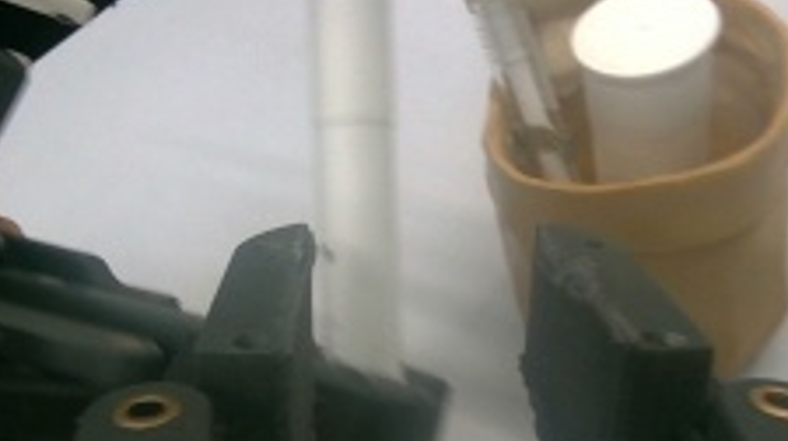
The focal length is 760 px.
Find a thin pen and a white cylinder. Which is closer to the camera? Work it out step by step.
Thin pen: at (492, 19), depth ≈ 17.0 cm
White cylinder: at (646, 68), depth ≈ 13.8 cm
Compare the depths: 13.8 < 17.0
Answer: white cylinder
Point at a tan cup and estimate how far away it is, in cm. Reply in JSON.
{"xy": [681, 208], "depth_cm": 14.7}
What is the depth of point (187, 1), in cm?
47.8
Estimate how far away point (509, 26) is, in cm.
17.1
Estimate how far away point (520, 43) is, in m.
0.172
